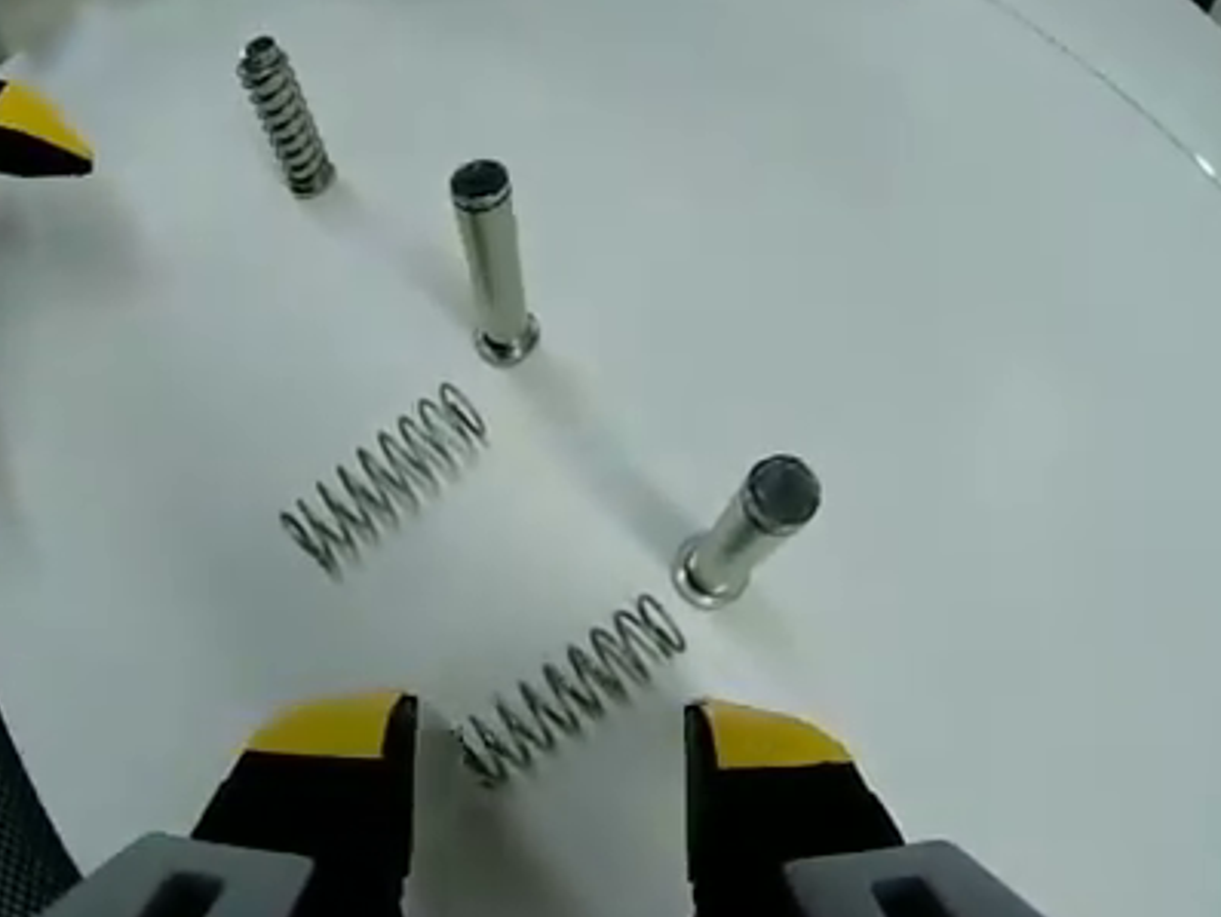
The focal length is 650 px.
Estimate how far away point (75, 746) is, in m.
0.13
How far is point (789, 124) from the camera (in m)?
0.20
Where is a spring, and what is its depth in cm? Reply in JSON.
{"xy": [427, 449], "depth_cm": 15.8}
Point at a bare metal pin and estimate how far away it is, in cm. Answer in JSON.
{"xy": [483, 188], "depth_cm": 11.7}
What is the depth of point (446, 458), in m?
0.16
